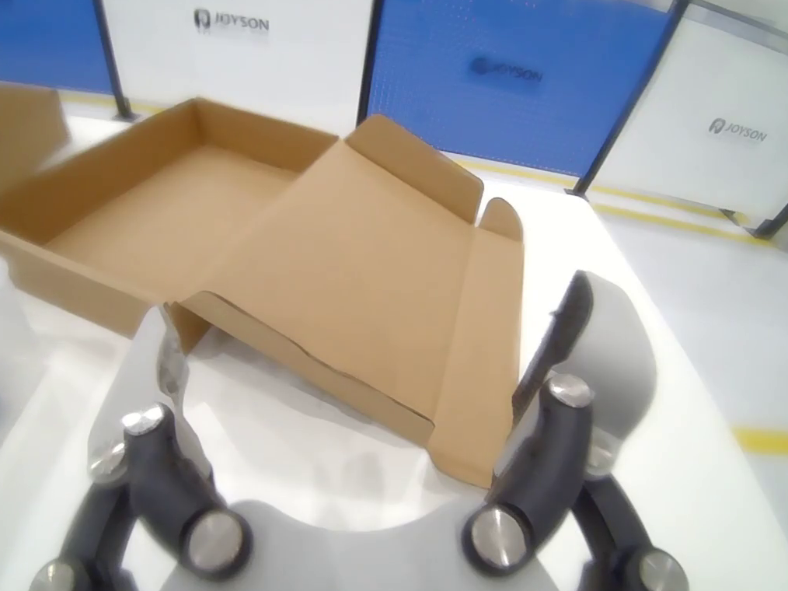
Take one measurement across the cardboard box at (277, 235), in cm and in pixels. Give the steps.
Actual size ≈ 48.2 cm
Endpoints: (84, 152), (519, 340)
Apparent size = √((519 − 84)² + (340 − 152)²) = 474 px
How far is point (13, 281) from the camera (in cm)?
31.4
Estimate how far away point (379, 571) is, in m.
0.055
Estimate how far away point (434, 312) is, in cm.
34.1
